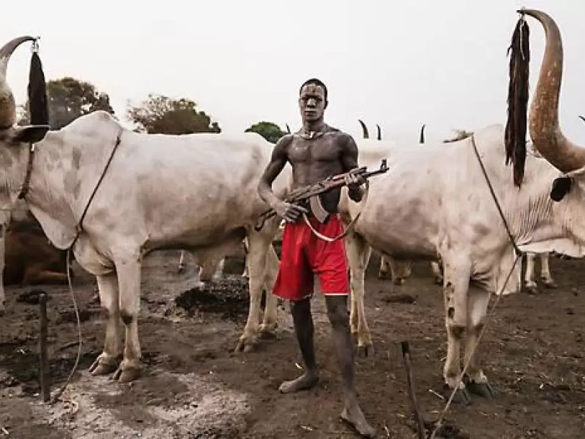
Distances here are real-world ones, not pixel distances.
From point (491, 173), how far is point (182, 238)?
2.80 meters

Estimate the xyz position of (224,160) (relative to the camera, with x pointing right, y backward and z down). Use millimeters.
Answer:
(-668, -5903, -581)

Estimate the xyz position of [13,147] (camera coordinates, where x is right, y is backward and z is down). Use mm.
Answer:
(-2366, -5142, -613)

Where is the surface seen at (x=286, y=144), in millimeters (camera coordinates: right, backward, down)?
(-47, -4372, -546)

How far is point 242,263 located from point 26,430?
7.74 m

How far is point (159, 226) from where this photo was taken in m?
5.41

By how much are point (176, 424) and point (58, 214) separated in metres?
2.23

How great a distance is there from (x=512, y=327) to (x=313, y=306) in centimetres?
249

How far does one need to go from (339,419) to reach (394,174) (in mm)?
2271

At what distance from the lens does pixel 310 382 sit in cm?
474

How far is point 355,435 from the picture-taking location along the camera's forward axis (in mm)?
3937

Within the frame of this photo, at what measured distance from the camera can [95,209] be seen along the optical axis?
5.12m

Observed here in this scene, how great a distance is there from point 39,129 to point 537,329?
231 inches

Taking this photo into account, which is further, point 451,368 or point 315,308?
point 315,308

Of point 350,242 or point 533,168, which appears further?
point 350,242

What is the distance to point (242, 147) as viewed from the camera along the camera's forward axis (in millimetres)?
6091

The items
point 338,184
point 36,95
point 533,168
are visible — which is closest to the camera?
point 338,184

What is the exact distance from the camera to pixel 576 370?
5.60 meters

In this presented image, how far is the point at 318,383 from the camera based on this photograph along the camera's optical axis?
4.84 metres

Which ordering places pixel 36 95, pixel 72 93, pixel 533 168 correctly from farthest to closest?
pixel 72 93
pixel 36 95
pixel 533 168

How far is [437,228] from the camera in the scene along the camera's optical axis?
4930 millimetres

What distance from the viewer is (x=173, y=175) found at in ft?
18.0

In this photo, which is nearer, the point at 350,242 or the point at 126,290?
the point at 126,290
